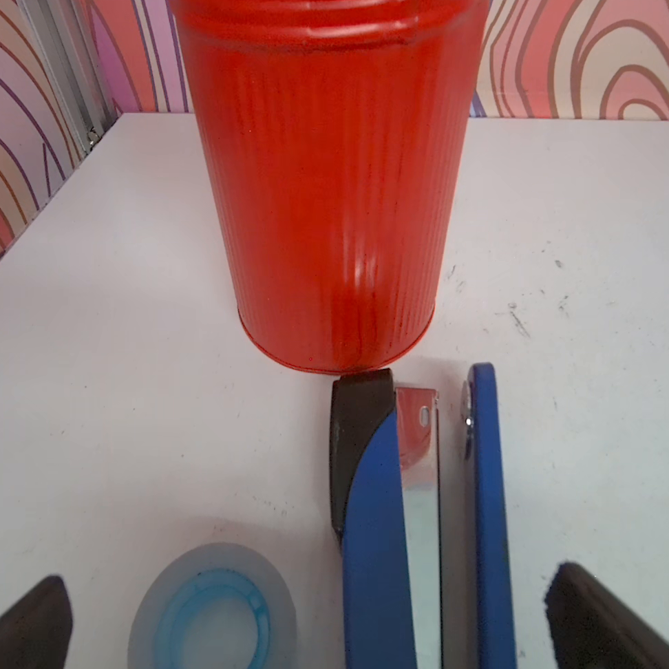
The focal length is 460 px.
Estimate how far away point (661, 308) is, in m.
0.23
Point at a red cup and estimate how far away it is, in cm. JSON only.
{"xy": [328, 30], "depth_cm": 11.8}
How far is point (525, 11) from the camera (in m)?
0.34
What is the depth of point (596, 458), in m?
0.18
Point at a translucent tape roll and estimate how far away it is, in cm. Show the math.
Pixel: (214, 621)
Opposite edges: (129, 639), (295, 650)
Span in pixels = √((295 - 129)² + (650 - 639)²) = 166 px
Physical span ≈ 5.2 cm
Distance from the camera = focal length · physical span / span in pixels = 460 · 5.2 / 166 = 14.4 cm
